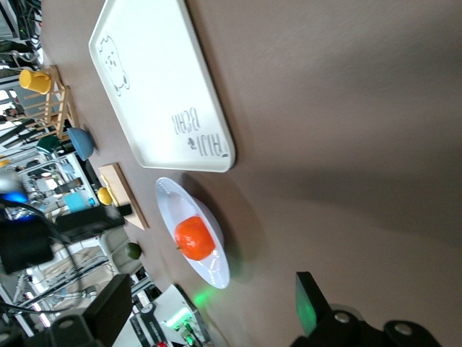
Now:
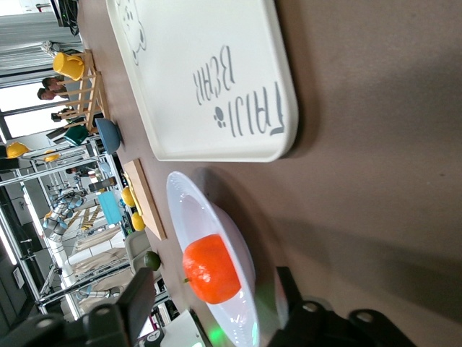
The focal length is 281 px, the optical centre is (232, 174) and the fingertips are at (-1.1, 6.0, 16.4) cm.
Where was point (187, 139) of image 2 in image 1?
[168, 154]
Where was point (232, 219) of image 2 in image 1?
[206, 206]
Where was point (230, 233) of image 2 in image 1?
[205, 214]
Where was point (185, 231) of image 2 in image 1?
[171, 218]
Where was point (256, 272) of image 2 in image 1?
[224, 238]
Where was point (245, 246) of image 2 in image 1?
[215, 222]
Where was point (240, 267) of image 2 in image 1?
[214, 234]
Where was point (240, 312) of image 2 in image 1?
[215, 264]
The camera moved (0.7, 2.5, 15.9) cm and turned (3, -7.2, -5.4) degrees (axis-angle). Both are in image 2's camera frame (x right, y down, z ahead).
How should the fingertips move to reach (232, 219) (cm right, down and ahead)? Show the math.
In image 1: (206, 206)
Lens distortion: small
With the camera's turn undone = (206, 206) rotated by (-3, 7.2, 5.4) degrees = (238, 220)
Disparity in x = 238 - 232 = 6 px, too small to triangulate
Depth ≈ 30.3 cm
Right of the camera = (x - centre x) · depth / focal length = (232 - 232) · 30.3 / 281 = 0.0 cm
Down from the camera = (y - centre y) · depth / focal length = (219 - 174) · 30.3 / 281 = 4.9 cm
Offset = (right, down, depth) - fingertips = (0.0, 4.9, 30.3) - (-1.1, 6.0, 16.4) = (1.1, -1.1, 13.9) cm
Would closing now pinch that exact spot? no
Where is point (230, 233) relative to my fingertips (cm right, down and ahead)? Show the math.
In image 1: (205, 214)
Lens distortion: small
With the camera's turn undone = (205, 214) rotated by (-3, 7.2, 5.4) degrees = (236, 228)
Disparity in x = 236 - 230 = 6 px, too small to triangulate
Depth ≈ 25.8 cm
Right of the camera = (x - centre x) · depth / focal length = (230 - 232) · 25.8 / 281 = -0.2 cm
Down from the camera = (y - centre y) · depth / focal length = (233 - 174) · 25.8 / 281 = 5.4 cm
Offset = (right, down, depth) - fingertips = (-0.2, 5.4, 25.8) - (-1.1, 6.0, 16.4) = (0.9, -0.6, 9.4) cm
Would closing now pinch that exact spot? no
